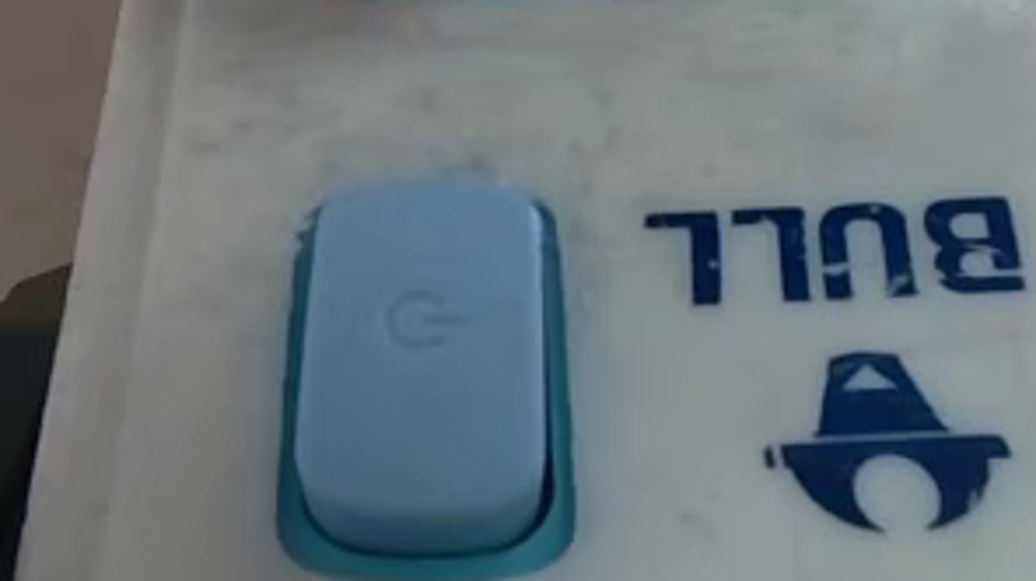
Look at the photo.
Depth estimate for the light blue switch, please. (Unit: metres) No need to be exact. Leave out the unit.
0.06

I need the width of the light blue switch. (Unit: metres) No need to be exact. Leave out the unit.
0.01

